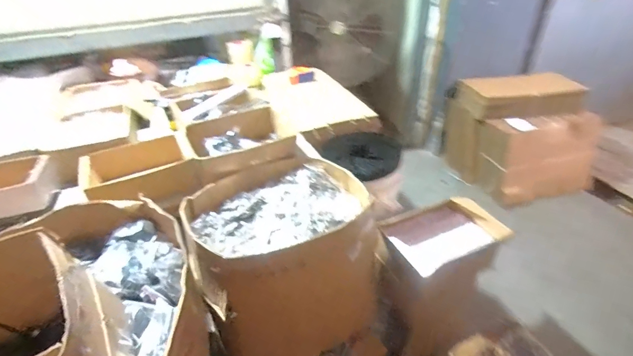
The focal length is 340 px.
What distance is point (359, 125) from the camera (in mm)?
1325

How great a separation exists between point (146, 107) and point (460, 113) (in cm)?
193.8

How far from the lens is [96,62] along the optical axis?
1.519 meters

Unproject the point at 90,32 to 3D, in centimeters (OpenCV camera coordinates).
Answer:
(-103.9, -67.0, 156.7)

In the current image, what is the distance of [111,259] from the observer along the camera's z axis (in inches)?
30.12

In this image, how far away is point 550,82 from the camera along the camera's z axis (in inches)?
79.70

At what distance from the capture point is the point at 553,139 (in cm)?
205.4

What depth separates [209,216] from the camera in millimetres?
956

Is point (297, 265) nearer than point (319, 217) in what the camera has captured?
Yes

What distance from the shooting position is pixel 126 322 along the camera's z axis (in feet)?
2.099

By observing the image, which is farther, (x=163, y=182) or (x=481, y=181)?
(x=481, y=181)

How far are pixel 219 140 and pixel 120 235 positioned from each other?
46.2 centimetres

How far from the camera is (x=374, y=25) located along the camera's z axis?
2.462m

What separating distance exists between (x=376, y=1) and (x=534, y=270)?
2.182 m

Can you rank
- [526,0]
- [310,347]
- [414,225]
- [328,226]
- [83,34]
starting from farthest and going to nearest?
[526,0], [83,34], [414,225], [310,347], [328,226]

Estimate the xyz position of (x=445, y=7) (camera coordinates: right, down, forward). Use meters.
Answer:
(0.855, -1.127, 2.253)

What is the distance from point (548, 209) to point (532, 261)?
0.369 m

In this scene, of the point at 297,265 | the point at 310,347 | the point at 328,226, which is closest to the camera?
the point at 297,265

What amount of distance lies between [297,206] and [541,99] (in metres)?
1.795

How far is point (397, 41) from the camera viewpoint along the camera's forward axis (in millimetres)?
2478

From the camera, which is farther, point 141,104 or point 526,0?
point 526,0

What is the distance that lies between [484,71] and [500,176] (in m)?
0.803

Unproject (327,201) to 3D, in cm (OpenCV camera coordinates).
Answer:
(3.2, 6.8, 96.6)
